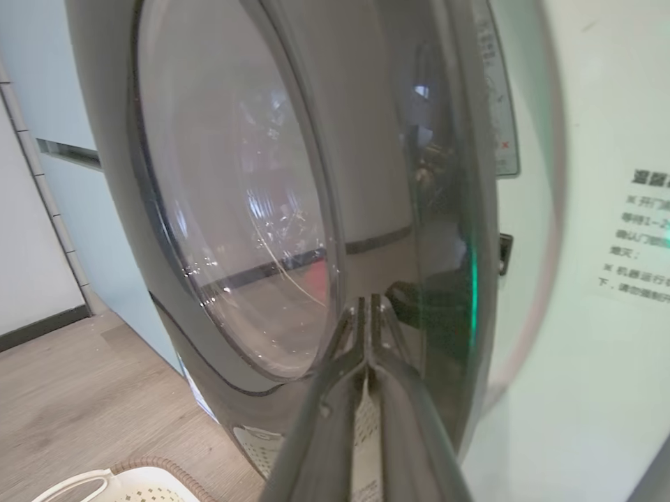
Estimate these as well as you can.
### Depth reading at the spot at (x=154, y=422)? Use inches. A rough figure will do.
27 inches.

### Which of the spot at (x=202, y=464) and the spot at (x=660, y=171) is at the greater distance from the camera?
The spot at (x=202, y=464).

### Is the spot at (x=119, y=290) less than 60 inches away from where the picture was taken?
Yes.

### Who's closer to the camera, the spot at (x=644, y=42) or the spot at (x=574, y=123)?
The spot at (x=644, y=42).

